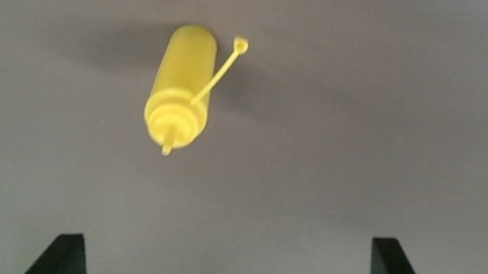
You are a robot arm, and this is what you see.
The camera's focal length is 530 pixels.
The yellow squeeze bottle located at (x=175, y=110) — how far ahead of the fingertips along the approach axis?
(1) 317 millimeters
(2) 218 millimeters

2

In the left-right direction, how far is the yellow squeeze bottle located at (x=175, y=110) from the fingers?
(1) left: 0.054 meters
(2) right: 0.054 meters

1

